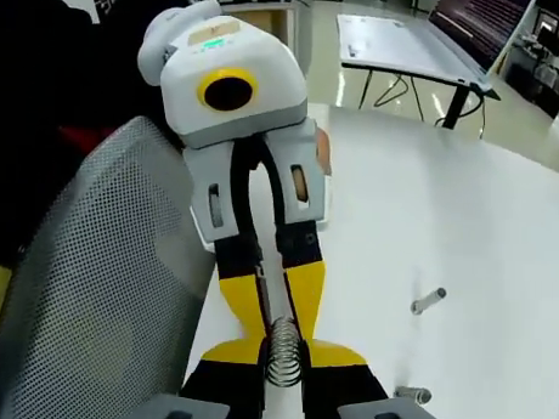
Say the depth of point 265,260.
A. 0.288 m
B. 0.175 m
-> A
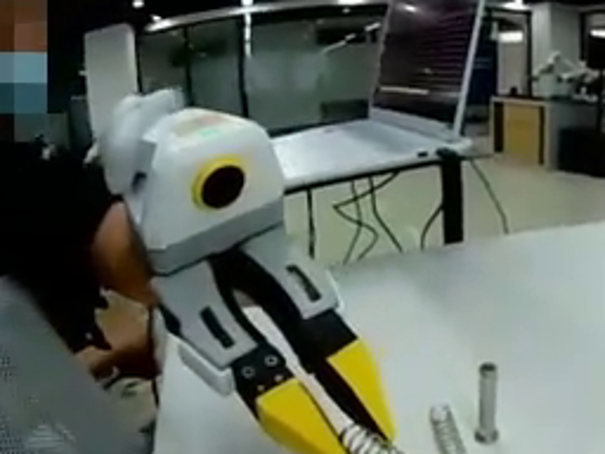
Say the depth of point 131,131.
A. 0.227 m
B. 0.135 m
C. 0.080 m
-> A
